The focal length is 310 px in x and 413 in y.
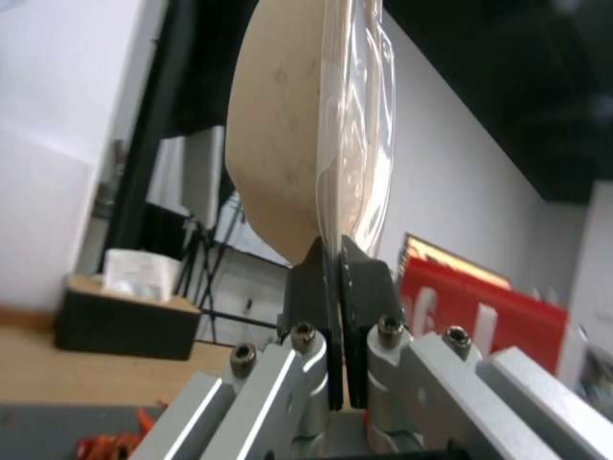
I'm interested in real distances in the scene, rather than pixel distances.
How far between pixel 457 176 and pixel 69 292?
14.299 ft

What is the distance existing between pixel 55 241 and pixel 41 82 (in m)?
0.203

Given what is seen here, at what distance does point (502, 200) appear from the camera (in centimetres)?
437.6

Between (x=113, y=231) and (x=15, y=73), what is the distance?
0.299 meters

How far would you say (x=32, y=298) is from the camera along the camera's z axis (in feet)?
1.702

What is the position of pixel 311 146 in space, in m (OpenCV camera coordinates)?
(0.003, -0.029, 0.138)

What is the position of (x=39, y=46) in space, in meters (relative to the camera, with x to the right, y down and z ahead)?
(-0.444, -0.233, 0.513)

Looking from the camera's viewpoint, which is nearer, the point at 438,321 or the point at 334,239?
the point at 334,239

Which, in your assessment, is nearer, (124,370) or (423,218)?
(124,370)

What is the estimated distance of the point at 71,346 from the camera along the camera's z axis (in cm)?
49.4

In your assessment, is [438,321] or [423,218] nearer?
[438,321]

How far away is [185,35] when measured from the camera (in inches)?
29.61

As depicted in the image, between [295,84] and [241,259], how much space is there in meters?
2.910

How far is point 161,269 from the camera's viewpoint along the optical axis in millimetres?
616

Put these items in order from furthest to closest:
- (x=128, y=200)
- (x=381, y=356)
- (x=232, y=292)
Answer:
(x=232, y=292) → (x=128, y=200) → (x=381, y=356)

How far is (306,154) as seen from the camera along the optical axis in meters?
0.141

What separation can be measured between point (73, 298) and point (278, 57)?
0.516m

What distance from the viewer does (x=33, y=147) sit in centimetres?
52.2

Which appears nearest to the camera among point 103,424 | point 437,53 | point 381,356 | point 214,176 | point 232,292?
point 381,356

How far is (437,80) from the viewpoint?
12.287ft

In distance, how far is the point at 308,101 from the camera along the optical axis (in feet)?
0.450

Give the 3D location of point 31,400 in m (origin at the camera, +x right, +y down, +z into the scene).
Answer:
(-0.349, 0.161, 0.391)

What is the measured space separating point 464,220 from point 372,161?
4613mm
